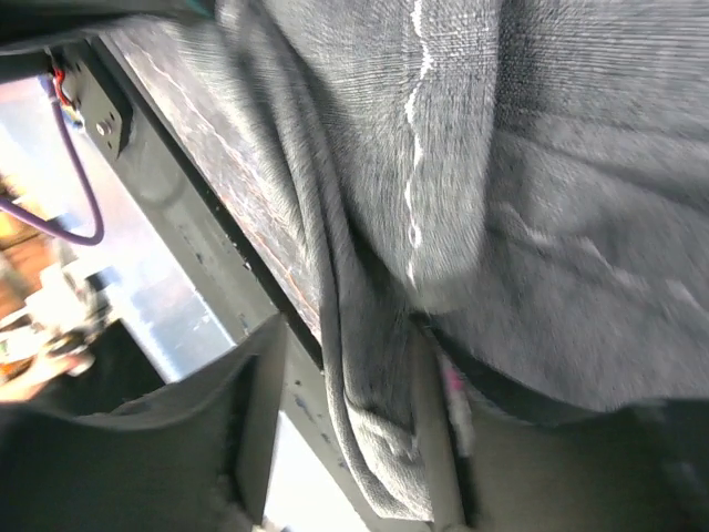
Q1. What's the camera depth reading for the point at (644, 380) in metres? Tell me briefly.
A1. 0.129 m from the camera.

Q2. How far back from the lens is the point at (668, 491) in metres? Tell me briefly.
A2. Approximately 0.033 m.

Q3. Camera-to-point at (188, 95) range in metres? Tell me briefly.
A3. I'd estimate 0.236 m.

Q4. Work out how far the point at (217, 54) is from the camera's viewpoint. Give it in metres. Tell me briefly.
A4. It's about 0.156 m away.

